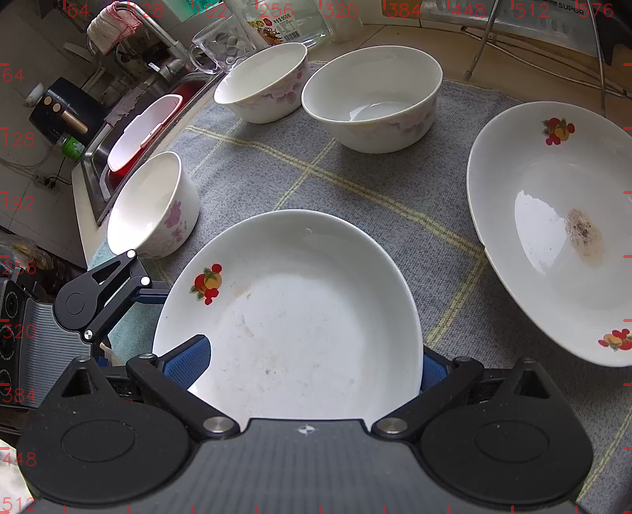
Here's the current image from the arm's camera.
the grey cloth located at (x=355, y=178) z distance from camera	0.211 m
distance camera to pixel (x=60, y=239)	1.319 m
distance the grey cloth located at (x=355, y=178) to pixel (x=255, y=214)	0.088 m
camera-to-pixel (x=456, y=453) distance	0.042 m
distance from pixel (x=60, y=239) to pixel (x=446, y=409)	1.995 m
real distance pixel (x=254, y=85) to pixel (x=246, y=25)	0.159 m
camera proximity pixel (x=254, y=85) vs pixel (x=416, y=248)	pixel (x=416, y=248)
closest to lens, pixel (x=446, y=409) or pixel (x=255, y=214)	pixel (x=446, y=409)
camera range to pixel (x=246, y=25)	0.321 m
